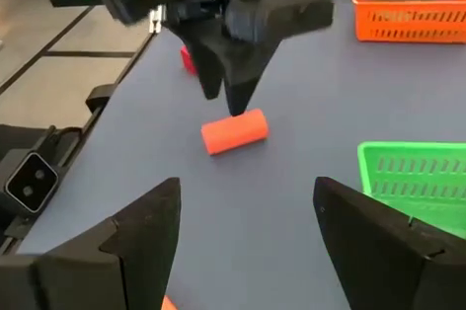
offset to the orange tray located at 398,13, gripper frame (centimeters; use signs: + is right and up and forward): 19.5, 5.8, 29.1
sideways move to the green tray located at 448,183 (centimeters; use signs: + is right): 15.7
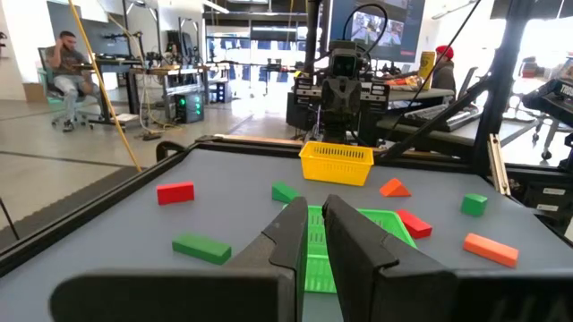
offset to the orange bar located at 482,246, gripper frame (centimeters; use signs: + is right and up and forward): 25.8, -18.9, 24.1
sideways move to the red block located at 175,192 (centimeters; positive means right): -20.5
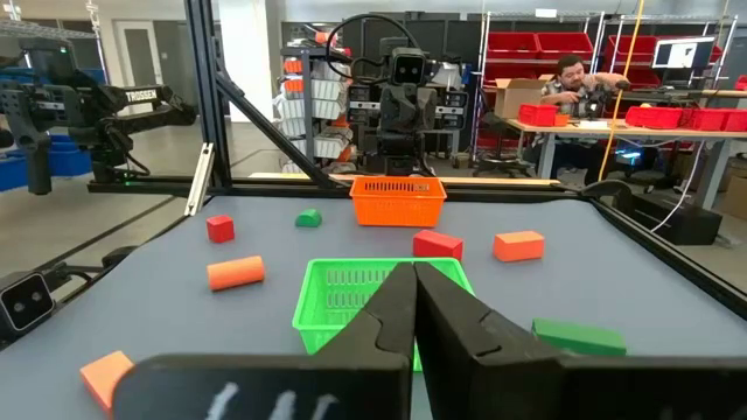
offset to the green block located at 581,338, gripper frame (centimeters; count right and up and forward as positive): 17.6, -17.2, 18.2
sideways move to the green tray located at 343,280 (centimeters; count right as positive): -4.4
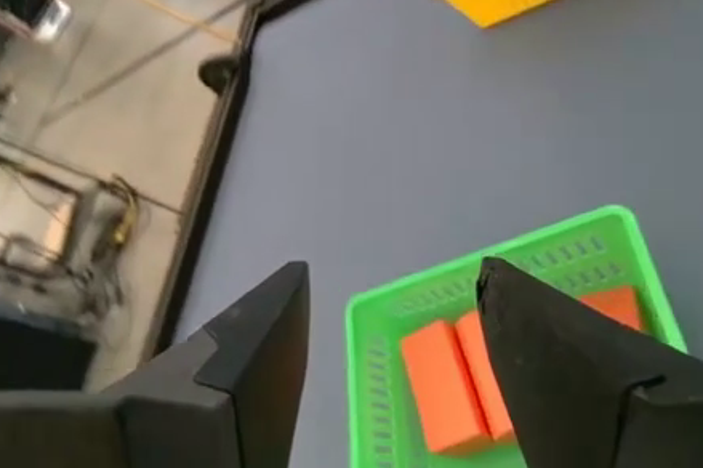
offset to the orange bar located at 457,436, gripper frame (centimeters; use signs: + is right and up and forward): 4.2, -13.0, 9.2
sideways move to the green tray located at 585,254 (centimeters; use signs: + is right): 10.0
